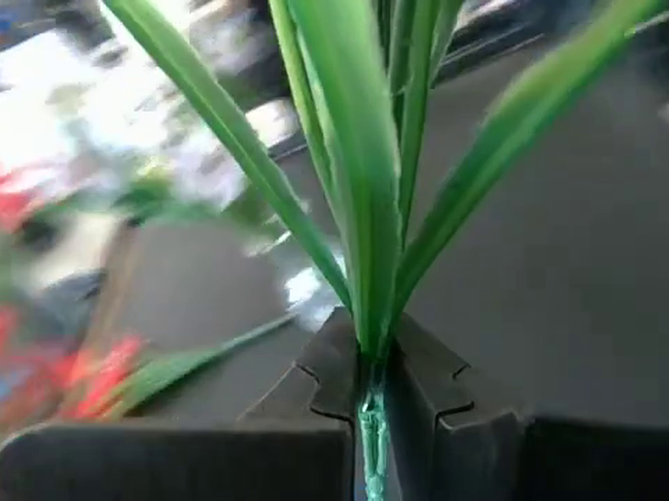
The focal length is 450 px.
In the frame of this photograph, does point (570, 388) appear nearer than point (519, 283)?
Yes

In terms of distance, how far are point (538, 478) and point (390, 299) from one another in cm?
5.3

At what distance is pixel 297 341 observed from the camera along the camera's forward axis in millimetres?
465

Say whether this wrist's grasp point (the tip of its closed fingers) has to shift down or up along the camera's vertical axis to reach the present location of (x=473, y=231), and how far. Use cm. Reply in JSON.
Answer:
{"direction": "up", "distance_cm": 3.9}

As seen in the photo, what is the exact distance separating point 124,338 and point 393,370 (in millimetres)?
606

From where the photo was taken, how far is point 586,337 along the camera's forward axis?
13.35 inches

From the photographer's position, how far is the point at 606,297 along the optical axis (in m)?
0.350

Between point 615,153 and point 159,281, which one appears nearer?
point 615,153

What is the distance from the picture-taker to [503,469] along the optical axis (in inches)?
1.72

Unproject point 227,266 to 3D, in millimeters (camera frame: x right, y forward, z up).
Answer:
(-142, 597, -21)

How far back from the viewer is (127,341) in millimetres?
595

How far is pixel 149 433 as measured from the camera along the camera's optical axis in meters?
0.034

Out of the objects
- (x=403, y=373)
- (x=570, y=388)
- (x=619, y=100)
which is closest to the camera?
(x=403, y=373)

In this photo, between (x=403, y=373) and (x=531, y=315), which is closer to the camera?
(x=403, y=373)

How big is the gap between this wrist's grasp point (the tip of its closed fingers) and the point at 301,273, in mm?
279

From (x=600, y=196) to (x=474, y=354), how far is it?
185mm

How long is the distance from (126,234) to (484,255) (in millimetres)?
625

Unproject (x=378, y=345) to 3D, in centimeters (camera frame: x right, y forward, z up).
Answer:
(0.9, 8.8, -1.9)

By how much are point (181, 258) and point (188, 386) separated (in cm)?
22.4

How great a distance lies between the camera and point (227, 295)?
0.560 m

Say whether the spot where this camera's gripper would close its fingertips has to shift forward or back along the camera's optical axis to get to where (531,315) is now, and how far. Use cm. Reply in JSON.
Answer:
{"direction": "forward", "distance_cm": 25.9}

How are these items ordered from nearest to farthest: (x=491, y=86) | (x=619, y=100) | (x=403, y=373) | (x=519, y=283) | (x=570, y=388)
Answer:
(x=403, y=373), (x=570, y=388), (x=519, y=283), (x=619, y=100), (x=491, y=86)

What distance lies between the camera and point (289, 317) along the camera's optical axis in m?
0.489

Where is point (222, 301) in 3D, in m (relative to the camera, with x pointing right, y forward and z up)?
(-0.140, 0.560, -0.063)

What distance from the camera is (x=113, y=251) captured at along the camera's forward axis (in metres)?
0.766

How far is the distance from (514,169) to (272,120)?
39.7 cm

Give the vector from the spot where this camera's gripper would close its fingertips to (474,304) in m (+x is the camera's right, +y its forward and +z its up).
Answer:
(0.115, 0.289, -0.027)
